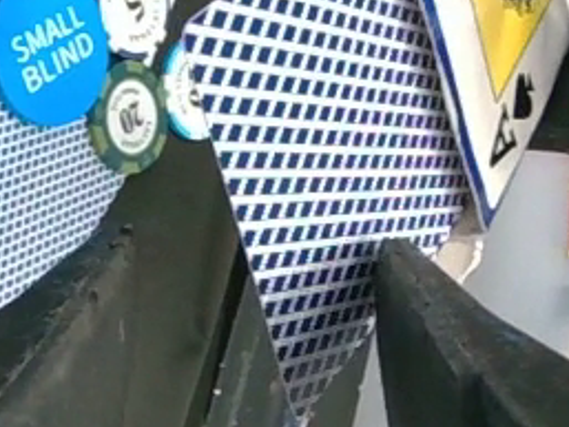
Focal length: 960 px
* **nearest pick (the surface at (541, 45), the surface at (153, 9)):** the surface at (541, 45)
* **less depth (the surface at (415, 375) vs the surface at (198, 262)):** the surface at (415, 375)
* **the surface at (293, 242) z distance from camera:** 4.9 inches
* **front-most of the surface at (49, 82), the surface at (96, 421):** the surface at (96, 421)
